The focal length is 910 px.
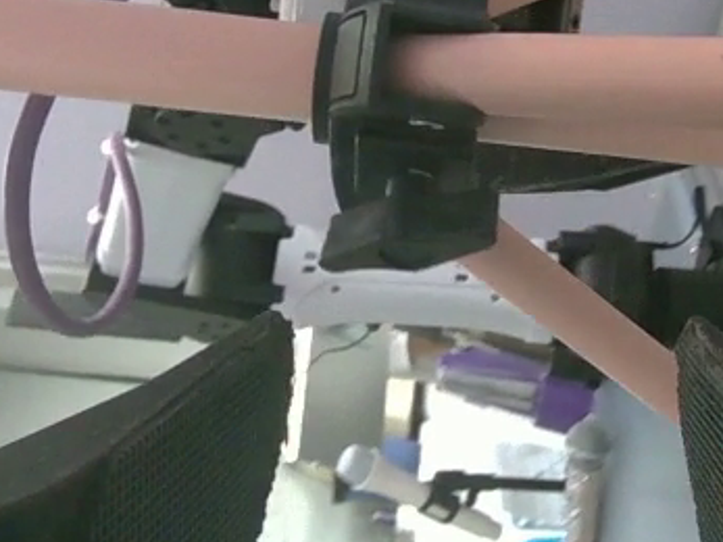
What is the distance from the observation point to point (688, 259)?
74.9cm

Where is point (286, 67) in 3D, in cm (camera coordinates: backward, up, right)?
(-16.5, 3.7, -1.3)

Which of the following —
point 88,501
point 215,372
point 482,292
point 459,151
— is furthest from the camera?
point 482,292

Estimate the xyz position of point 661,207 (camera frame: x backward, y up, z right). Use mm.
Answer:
(-875, 63, 302)

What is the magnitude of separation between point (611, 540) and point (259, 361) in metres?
0.963

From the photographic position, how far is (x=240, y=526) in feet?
0.413

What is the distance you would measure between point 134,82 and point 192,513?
3.43 inches

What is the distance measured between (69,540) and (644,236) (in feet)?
2.976

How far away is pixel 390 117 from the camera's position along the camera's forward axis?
15.7 centimetres

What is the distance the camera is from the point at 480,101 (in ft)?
0.506

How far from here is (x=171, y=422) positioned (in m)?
0.102

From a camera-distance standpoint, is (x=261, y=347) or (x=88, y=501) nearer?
(x=88, y=501)

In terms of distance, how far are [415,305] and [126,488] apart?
0.542 meters

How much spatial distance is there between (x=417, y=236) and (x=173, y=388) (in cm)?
6.6

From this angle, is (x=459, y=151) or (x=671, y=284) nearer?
(x=459, y=151)

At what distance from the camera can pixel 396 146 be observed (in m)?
0.161

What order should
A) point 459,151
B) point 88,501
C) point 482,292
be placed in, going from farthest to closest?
point 482,292 > point 459,151 > point 88,501

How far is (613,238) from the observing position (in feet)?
2.051

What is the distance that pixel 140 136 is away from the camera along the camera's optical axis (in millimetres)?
449

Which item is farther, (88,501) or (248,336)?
(248,336)

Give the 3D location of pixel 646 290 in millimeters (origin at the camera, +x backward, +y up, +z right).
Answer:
(-620, -15, 202)

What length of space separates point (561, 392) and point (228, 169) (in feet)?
2.472

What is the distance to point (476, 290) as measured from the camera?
2.021 feet
